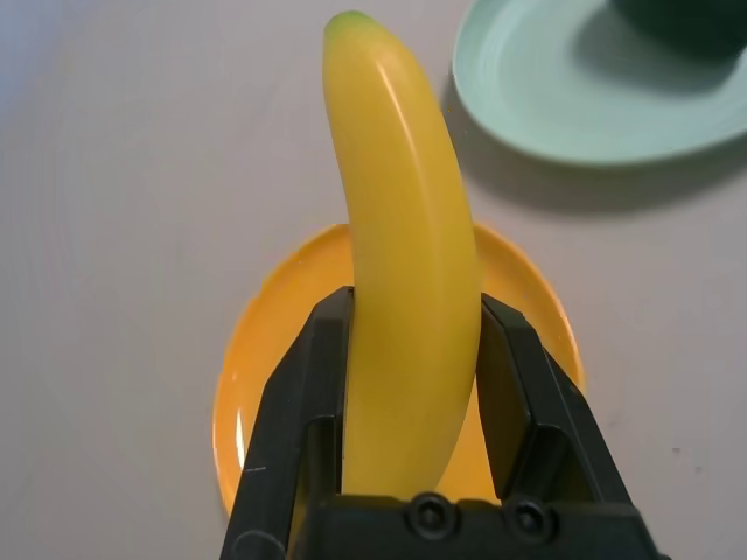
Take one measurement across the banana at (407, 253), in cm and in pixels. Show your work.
True span ≈ 3.0 cm
Endpoints: (354, 256), (475, 250)
Span in the image = √((475 − 354)² + (256 − 250)²) = 121 px
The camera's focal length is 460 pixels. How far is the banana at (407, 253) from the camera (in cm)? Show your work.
Depth = focal length × true span ÷ span in the image = 460 × 3.0 ÷ 121 = 11.4 cm
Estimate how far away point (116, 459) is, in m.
0.320
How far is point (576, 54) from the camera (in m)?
0.269
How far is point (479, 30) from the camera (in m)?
0.302
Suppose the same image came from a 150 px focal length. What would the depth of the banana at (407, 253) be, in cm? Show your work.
Depth = focal length × true span ÷ span in the image = 150 × 3.0 ÷ 121 = 3.7 cm
